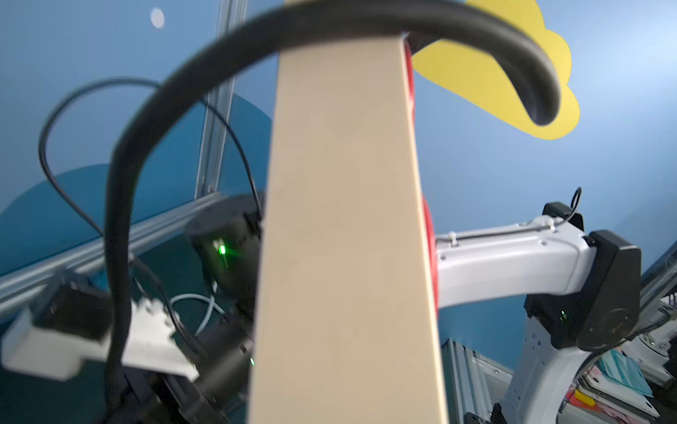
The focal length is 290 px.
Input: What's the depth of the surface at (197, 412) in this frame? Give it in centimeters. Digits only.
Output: 18.6
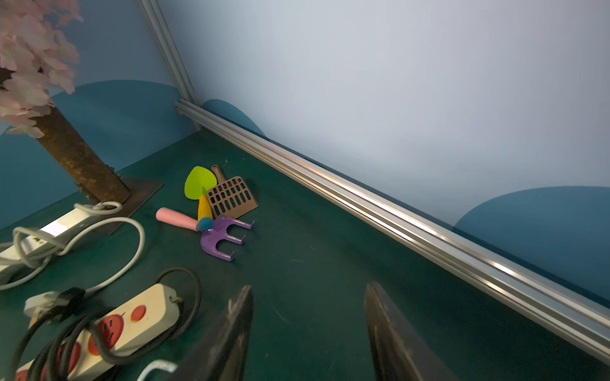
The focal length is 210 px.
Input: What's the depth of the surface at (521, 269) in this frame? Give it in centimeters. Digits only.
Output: 21.8
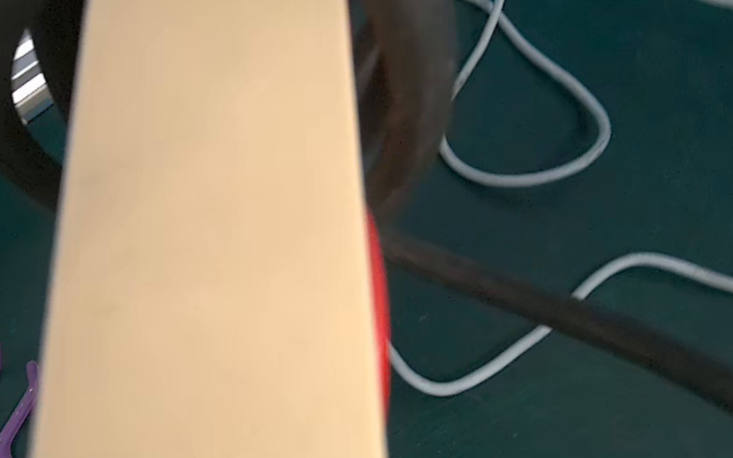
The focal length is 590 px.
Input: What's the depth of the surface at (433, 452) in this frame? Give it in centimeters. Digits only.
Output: 37.0
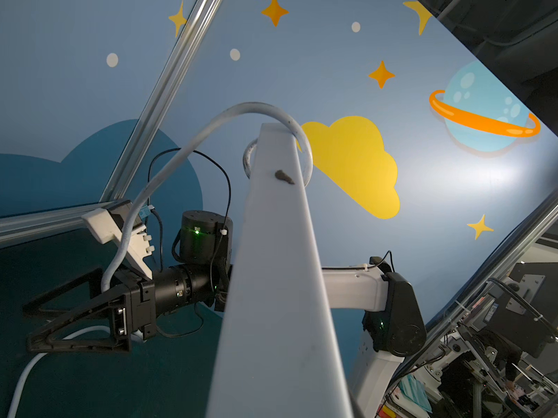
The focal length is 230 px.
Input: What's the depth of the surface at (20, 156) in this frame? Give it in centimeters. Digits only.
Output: 40.5
